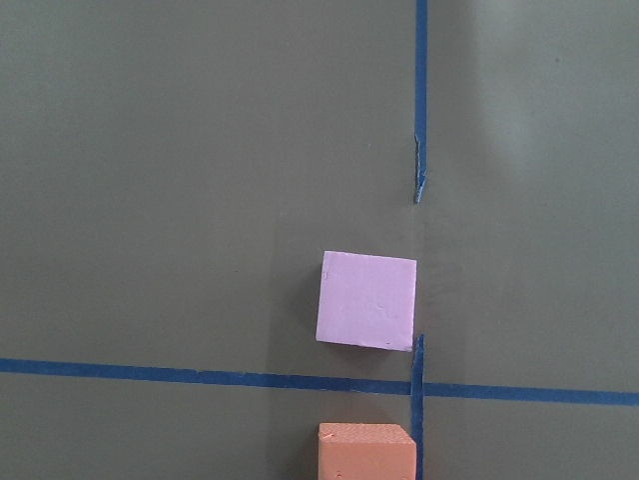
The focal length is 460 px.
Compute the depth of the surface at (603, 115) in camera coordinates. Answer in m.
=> Around 0.39 meters.
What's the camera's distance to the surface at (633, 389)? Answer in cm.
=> 35 centimeters or so.
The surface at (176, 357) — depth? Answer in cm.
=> The depth is 35 centimeters.
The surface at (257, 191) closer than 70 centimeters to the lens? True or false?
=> true
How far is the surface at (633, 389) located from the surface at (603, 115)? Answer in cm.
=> Straight line: 22 centimeters.
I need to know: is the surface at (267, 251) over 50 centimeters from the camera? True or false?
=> false
